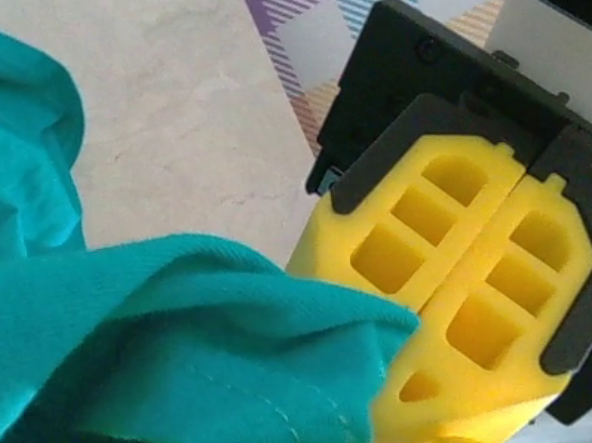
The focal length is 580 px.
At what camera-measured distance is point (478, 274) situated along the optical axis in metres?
0.10

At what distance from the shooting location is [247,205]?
1.796ft

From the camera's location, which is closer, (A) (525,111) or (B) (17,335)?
(B) (17,335)

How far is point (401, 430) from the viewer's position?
8.4 centimetres

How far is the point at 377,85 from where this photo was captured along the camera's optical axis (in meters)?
0.14

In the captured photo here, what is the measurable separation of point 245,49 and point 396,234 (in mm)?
578

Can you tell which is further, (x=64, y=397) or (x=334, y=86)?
(x=334, y=86)

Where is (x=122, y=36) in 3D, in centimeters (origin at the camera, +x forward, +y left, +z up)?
(47.6, 13.9, 14.9)

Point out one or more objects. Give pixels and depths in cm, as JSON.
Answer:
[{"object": "t-shirt", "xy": [18, 335], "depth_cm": 6.2}]

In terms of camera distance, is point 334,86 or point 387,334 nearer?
point 387,334

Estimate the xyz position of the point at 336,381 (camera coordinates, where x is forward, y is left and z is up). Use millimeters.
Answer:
(78, -5, -22)

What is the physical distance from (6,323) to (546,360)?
0.254 ft

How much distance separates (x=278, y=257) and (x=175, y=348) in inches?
19.09

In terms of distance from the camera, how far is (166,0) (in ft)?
1.78

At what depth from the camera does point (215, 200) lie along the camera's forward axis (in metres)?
0.51

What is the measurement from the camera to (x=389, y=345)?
3.44 inches

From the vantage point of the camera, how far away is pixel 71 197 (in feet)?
1.17

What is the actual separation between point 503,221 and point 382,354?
0.04 m
